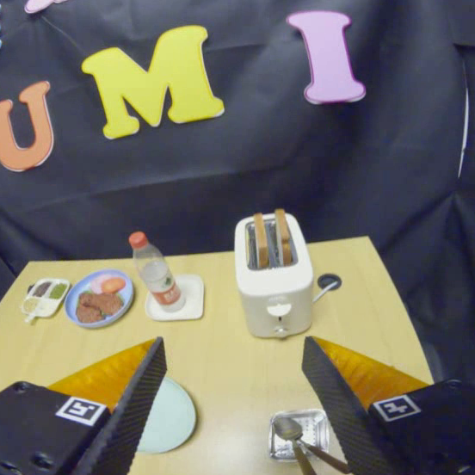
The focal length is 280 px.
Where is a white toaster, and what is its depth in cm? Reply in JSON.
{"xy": [273, 291], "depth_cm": 39.8}
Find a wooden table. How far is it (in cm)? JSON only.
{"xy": [229, 391], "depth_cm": 39.6}
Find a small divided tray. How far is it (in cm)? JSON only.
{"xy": [45, 298], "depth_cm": 61.6}
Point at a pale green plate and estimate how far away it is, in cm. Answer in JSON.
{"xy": [172, 421], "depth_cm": 33.6}
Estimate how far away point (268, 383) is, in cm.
39.9
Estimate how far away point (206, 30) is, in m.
0.515
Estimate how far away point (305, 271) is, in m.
0.411
